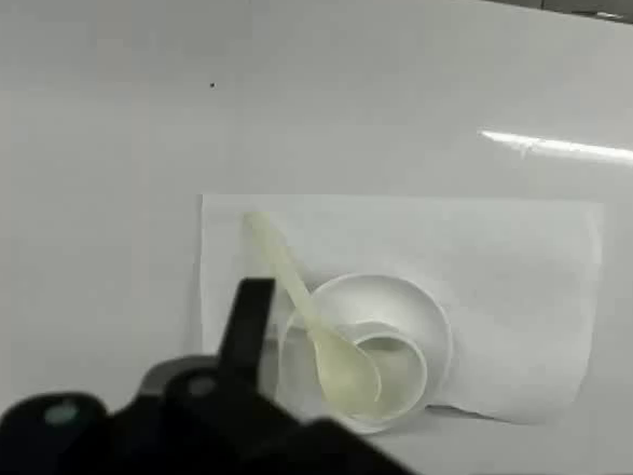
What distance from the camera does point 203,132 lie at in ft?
1.66

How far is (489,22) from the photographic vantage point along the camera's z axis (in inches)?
20.01

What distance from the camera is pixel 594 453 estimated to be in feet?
1.99

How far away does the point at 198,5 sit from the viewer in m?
0.49

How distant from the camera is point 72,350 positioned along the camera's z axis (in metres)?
0.53

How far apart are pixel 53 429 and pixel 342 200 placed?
425 mm

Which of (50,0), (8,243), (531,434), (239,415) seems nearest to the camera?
(239,415)

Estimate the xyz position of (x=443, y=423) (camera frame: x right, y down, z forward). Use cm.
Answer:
(9.4, 13.6, 58.3)

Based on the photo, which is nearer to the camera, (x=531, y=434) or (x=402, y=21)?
(x=402, y=21)

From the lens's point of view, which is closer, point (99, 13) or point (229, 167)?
point (99, 13)

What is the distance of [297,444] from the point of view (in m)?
0.10

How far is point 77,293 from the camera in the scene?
0.52 m

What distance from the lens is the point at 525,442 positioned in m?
0.60

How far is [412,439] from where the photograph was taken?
583mm

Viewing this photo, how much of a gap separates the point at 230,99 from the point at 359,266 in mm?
141

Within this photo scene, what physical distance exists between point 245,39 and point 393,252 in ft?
0.56

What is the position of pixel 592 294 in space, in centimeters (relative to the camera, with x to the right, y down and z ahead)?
(19.9, 4.1, 56.5)

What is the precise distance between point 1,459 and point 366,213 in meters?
0.44

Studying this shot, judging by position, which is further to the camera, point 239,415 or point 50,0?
point 50,0

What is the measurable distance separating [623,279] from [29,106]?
42.1cm

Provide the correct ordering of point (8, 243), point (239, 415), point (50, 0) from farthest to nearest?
point (8, 243)
point (50, 0)
point (239, 415)

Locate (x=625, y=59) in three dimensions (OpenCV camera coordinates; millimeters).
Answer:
(210, -120, 525)
